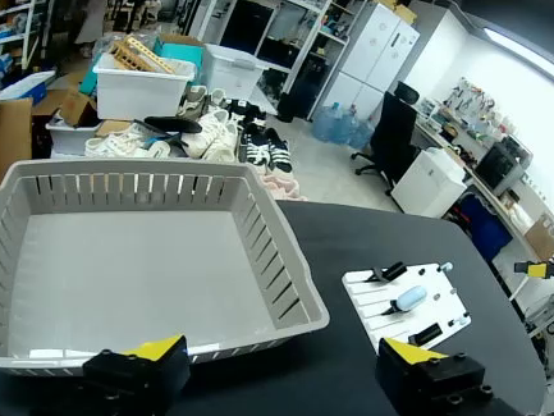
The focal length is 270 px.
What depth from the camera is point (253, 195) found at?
0.359 meters

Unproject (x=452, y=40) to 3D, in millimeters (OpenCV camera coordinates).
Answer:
(2443, -2528, 2721)

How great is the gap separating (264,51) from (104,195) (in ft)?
10.091

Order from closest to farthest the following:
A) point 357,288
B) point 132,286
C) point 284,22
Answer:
point 132,286 < point 357,288 < point 284,22

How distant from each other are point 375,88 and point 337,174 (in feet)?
5.457

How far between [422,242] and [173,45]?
52.19 inches

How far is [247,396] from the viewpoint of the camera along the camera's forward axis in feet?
0.708

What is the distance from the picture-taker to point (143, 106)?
937mm

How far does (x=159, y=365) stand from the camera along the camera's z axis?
7.3 cm

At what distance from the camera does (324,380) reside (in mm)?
254

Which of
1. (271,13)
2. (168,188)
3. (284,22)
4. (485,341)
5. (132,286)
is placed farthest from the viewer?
(284,22)

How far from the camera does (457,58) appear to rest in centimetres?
290.5

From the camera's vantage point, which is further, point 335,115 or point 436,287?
point 335,115

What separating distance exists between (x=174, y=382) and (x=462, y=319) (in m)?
0.548

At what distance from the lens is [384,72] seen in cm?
310.0

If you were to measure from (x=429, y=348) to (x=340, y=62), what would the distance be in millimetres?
3357

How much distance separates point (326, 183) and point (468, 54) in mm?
3153

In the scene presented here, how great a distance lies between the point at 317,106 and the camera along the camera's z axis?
3.308 meters

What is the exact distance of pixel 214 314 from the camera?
277 millimetres

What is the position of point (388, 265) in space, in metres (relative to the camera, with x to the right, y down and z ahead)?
(0.205, 0.103, 0.459)

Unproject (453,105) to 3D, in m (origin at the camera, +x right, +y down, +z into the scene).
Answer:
(2.433, -1.527, 3.017)

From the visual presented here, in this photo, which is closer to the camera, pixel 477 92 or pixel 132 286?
pixel 132 286

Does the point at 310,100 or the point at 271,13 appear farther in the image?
the point at 310,100
